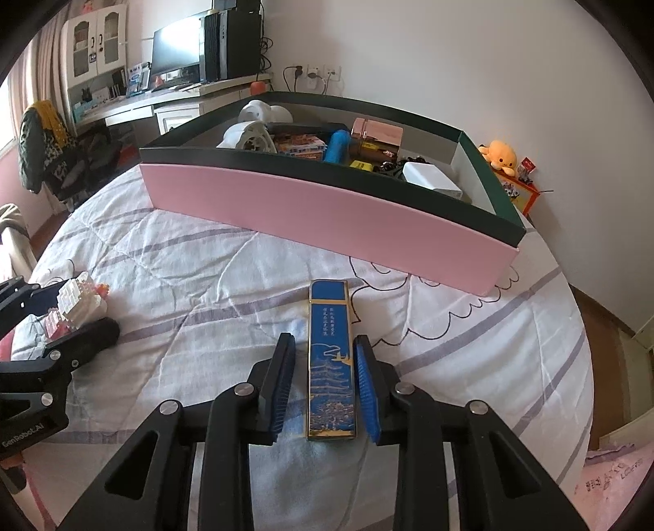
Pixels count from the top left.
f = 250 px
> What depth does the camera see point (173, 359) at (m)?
about 0.106 m
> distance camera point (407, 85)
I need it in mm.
about 845 mm
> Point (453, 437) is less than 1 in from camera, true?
no
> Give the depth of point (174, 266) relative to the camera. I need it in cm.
about 14.2 cm
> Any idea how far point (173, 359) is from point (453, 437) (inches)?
about 4.9 in
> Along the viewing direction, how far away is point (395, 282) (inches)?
about 5.9 in
